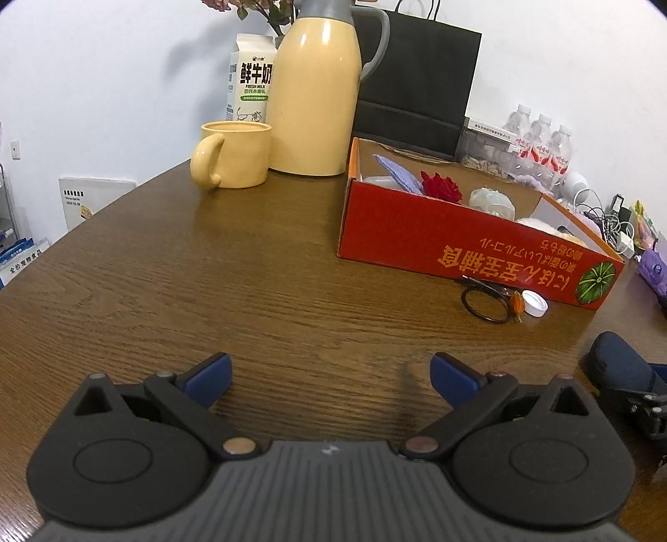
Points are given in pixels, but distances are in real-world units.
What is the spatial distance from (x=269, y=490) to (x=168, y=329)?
0.16 meters

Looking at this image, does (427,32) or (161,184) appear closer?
(161,184)

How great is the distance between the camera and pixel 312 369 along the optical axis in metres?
0.17

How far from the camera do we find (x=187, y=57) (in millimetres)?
571

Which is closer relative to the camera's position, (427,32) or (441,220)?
(441,220)

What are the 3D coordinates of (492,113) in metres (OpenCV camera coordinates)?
(0.370, -0.379, 0.575)

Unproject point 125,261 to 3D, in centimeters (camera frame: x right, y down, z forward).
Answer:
(-17.4, -1.4, 22.1)

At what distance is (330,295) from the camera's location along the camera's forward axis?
0.744 feet

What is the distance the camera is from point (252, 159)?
0.37 metres

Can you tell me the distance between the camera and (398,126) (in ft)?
1.75

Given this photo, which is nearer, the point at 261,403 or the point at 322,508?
the point at 322,508

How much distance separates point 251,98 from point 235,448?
0.56m

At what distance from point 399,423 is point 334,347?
0.200 ft

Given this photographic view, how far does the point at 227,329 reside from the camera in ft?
0.60

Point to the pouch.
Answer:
[621,367]

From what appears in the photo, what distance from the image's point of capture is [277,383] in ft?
0.52

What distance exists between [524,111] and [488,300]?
560mm

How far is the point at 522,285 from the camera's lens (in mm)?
267
